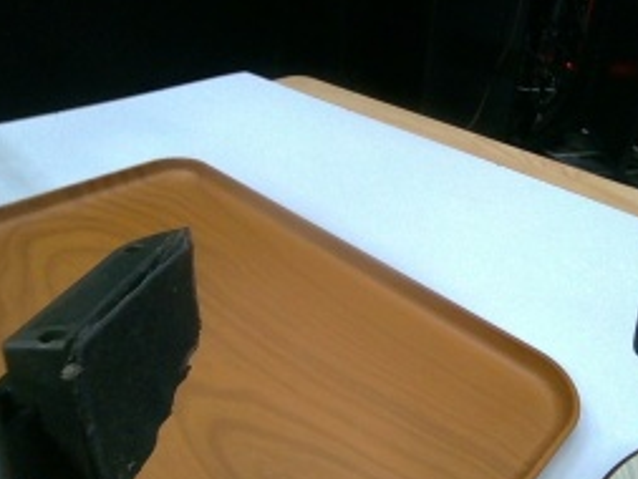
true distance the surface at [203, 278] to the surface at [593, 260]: 26.6 centimetres
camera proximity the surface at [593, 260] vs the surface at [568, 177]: the surface at [593, 260]
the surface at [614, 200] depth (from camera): 49.3 centimetres
